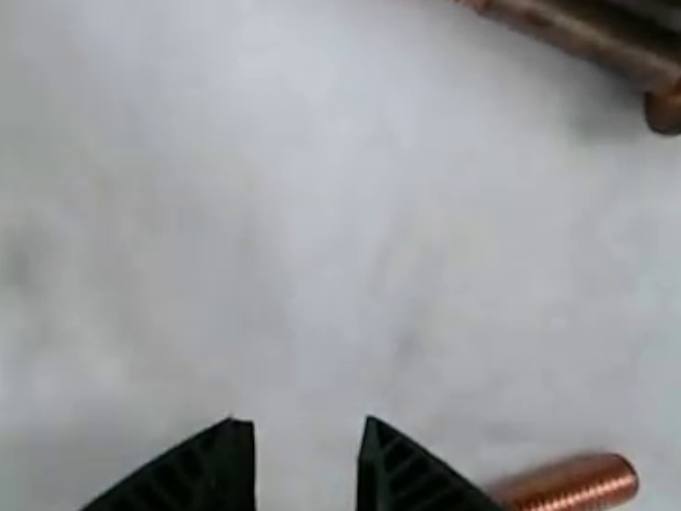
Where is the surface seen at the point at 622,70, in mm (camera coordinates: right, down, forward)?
(47, -31, 147)

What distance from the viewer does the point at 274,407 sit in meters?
0.15

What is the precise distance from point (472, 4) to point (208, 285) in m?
0.06

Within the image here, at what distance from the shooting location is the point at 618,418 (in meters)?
0.16

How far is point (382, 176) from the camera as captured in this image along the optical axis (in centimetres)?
14.7

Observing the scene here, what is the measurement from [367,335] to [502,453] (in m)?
0.04

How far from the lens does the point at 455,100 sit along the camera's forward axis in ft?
0.49

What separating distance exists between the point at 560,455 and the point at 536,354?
21mm

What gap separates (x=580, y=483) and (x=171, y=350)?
81 millimetres

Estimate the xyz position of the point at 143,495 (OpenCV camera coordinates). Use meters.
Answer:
(-0.026, 0.032, 0.110)

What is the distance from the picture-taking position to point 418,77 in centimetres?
14.7

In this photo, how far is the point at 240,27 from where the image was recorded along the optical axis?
139 mm

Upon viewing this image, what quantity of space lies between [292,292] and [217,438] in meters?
0.03

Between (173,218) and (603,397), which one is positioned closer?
(173,218)

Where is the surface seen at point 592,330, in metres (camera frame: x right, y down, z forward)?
(0.047, 0.014, 0.160)

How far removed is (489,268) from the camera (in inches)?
6.05

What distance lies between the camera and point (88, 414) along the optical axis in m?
0.14

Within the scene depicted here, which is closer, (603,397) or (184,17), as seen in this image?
(184,17)

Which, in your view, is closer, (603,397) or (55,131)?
(55,131)

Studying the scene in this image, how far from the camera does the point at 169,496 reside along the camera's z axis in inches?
4.31
